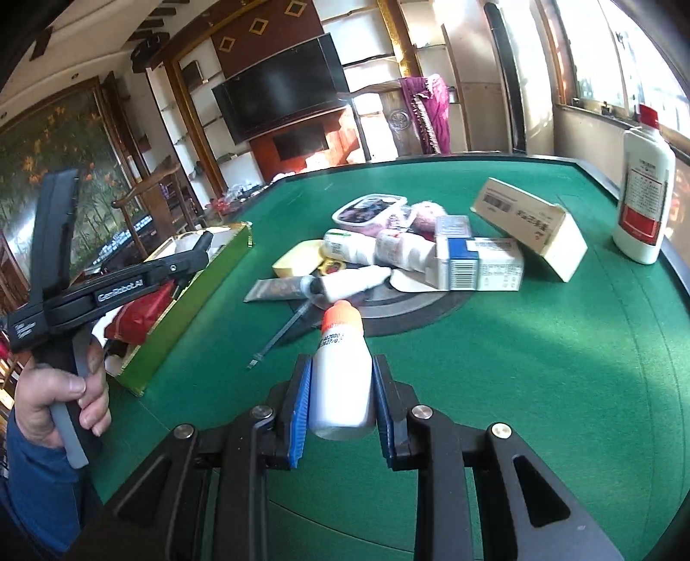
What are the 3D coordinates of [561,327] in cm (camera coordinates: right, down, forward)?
(17.6, 2.7, 15.7)

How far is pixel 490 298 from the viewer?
0.674ft

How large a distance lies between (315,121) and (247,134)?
67.8 centimetres

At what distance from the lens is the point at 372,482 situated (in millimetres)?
126

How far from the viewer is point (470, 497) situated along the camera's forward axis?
10.1 centimetres

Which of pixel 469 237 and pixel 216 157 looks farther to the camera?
pixel 216 157

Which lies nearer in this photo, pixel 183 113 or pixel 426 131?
pixel 426 131

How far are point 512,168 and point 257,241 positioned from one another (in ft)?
1.730

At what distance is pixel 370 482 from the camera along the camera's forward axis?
12.7 cm

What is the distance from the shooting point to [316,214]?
1.497ft

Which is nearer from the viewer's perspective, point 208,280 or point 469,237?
point 469,237

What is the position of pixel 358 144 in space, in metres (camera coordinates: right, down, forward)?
(0.148, -1.278, 2.041)

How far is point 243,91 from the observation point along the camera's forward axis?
176.8 centimetres

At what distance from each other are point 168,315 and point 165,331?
20 mm

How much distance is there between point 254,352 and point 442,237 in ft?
0.673

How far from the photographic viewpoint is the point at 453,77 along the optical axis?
51.64 inches

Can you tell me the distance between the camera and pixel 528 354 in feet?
0.506

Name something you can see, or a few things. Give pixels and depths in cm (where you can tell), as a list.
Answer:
- beige carton (531, 225): 16.7 cm
- red cap (648, 116)
- orange cap (342, 316): 12.9 cm
